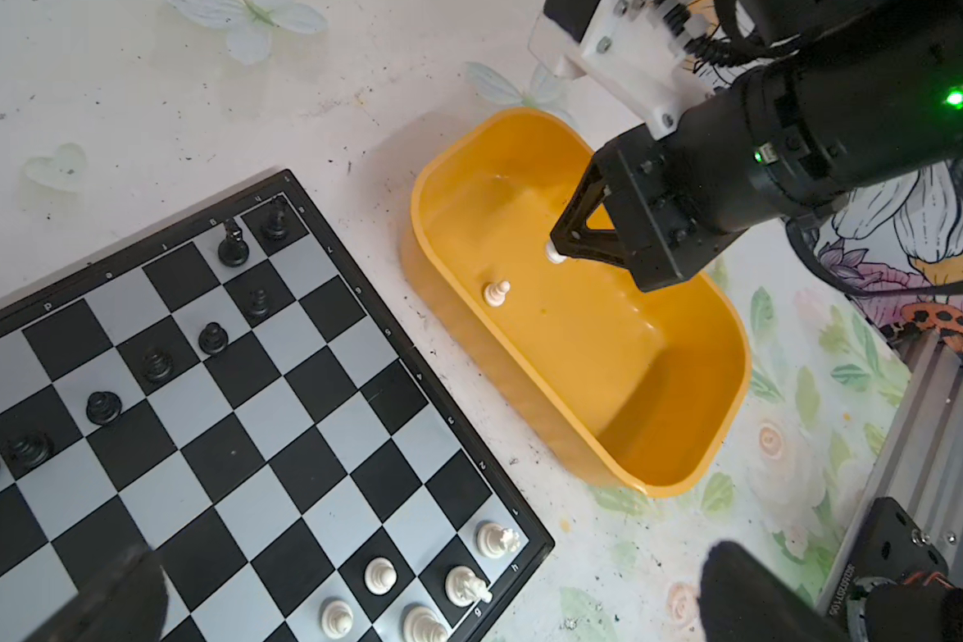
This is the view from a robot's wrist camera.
Query: Which image half, right or left, should the arm drop a lid in so it shares a side with the square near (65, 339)?
1. left
2. right
Result: 1
Query: Would the square survive a crop that discards the left half of the image?
1. no
2. yes
Result: 1
